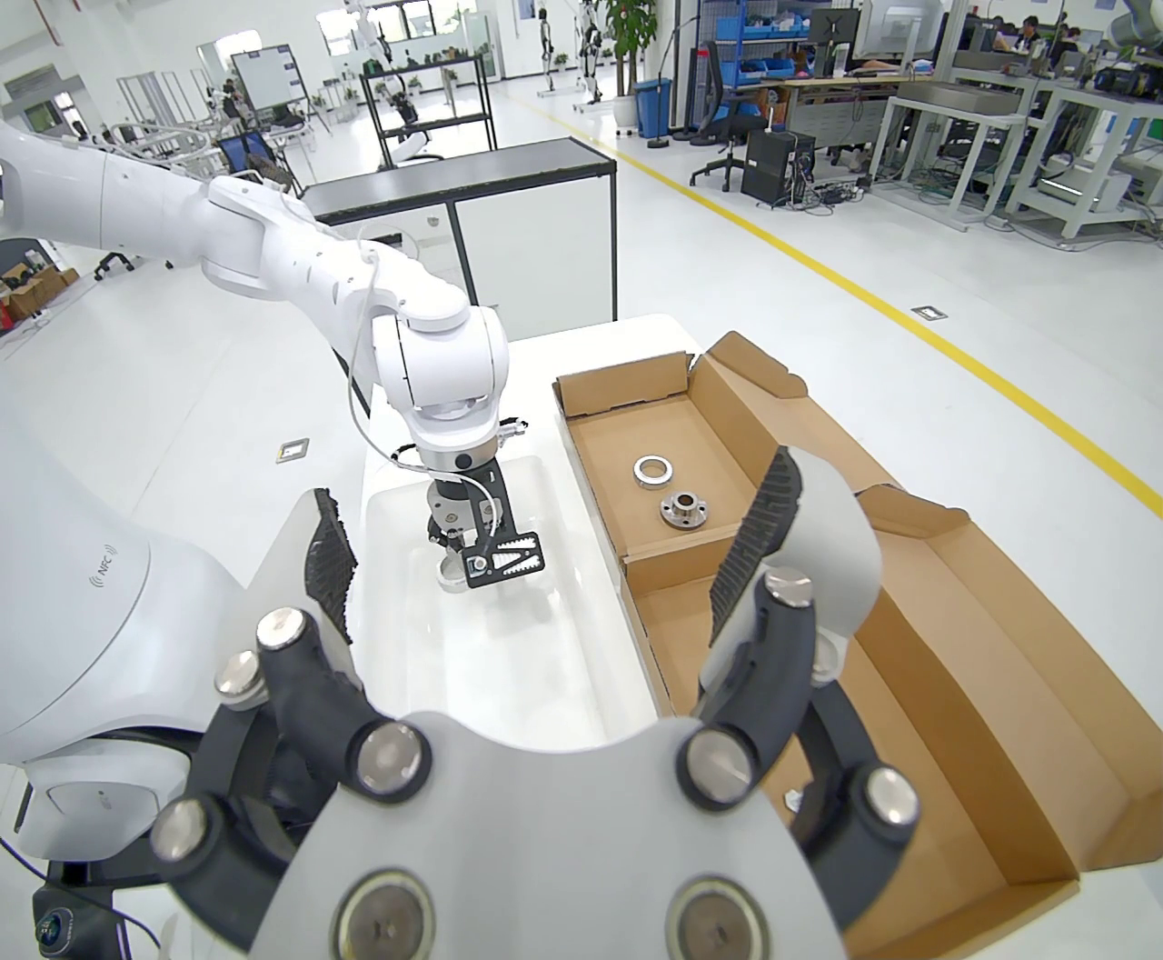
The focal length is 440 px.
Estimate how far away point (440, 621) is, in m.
0.467
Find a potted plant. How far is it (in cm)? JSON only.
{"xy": [631, 21], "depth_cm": 433.9}
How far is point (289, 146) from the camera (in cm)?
451.8
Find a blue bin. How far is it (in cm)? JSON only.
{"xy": [651, 121], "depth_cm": 454.1}
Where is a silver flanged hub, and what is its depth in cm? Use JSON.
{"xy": [684, 511], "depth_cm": 51.9}
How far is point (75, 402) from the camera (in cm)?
231.3
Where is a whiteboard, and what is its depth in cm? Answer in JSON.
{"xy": [268, 71], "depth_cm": 406.4}
